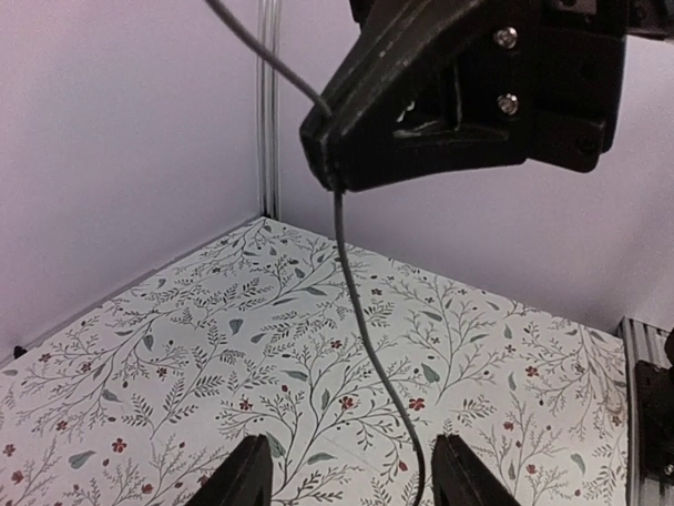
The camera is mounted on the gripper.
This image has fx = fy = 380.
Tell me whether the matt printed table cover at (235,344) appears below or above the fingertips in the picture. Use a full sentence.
The matt printed table cover at (235,344) appears above the fingertips in the picture.

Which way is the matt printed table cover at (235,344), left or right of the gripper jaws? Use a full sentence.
With respect to the fingers, the matt printed table cover is located on the left.

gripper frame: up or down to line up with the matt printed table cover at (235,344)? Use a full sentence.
To aim directly at the matt printed table cover at (235,344), the end effector must shift, in its own frame, down.

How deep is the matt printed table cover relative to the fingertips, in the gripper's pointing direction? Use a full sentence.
Measured along the approach axis, the fingertips are short of the matt printed table cover by 12in.

